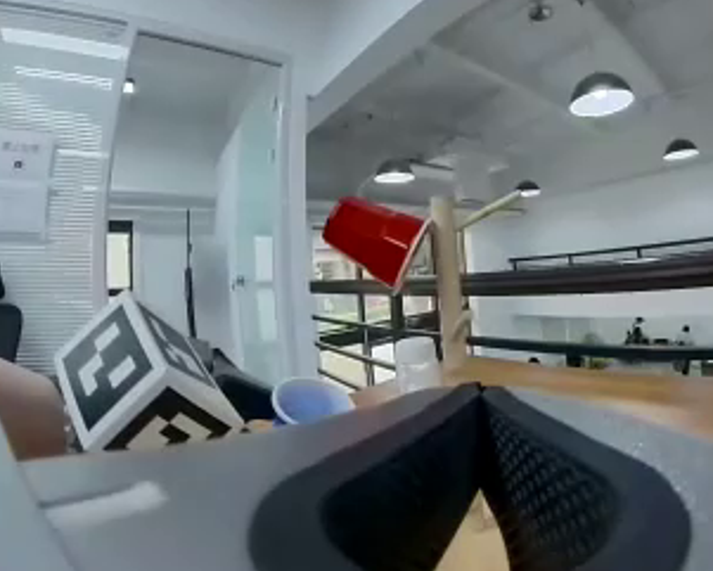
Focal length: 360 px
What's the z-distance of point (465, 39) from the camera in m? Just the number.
3.19
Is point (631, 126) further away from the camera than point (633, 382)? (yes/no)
yes
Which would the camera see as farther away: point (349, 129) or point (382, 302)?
point (382, 302)
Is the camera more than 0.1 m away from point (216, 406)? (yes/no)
yes
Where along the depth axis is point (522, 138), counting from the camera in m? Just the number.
5.66
